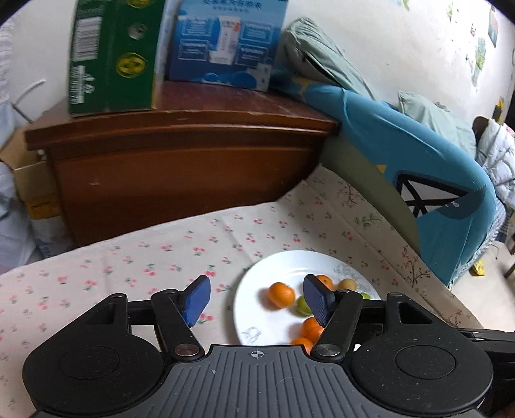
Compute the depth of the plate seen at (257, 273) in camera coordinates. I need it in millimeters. About 294 millimeters
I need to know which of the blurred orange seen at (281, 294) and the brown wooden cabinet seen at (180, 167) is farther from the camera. The brown wooden cabinet
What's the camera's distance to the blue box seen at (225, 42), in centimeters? About 40.8 centimeters
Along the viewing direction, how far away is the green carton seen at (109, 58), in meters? About 0.181 meters
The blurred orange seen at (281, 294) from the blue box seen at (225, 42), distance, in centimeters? About 50.2 centimeters
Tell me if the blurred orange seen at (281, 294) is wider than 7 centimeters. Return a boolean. False
